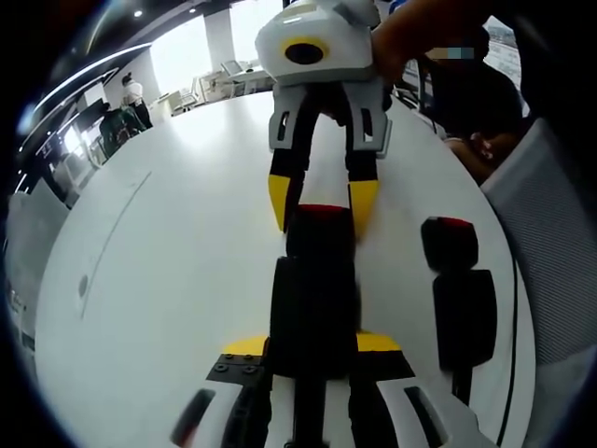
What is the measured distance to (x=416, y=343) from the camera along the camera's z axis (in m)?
0.11

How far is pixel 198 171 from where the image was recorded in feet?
0.80

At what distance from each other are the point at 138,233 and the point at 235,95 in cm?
243.6

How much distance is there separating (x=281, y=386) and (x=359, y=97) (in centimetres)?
21.2

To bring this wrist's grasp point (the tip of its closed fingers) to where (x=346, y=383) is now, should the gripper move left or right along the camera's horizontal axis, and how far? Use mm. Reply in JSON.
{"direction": "right", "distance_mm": 22}

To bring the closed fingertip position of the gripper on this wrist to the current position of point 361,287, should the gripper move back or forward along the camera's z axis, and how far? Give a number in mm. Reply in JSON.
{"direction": "forward", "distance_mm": 27}

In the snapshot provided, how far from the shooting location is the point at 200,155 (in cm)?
27.4

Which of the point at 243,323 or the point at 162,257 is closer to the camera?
the point at 243,323

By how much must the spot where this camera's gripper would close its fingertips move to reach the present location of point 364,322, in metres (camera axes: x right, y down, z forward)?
(0.036, 0.001, 0.011)

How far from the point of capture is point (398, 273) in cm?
14.6

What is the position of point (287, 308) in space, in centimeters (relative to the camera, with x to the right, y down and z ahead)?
(-1.1, 3.9, 10.6)

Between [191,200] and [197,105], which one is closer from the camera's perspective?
[191,200]

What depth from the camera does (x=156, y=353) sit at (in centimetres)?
10.9

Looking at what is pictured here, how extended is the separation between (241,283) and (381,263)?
0.11 meters

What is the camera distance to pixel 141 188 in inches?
9.62

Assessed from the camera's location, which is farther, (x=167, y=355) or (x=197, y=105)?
(x=197, y=105)

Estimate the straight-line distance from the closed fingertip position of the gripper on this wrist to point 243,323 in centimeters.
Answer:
5.2

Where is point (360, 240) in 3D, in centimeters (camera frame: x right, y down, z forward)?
(4.6, 0.1, 16.6)

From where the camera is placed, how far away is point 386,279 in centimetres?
14.4

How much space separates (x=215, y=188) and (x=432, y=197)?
26.1 centimetres

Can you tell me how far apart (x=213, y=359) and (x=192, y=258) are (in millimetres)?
94

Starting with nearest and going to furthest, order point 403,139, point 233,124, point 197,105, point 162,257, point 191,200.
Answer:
point 162,257 < point 191,200 < point 403,139 < point 233,124 < point 197,105

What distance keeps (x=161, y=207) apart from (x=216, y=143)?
0.16 meters

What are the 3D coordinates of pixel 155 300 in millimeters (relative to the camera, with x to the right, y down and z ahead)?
(-142, 57, 137)

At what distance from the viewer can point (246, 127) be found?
1.051ft

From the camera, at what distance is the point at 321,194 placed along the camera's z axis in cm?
20.0

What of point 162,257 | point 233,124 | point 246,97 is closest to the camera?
point 162,257
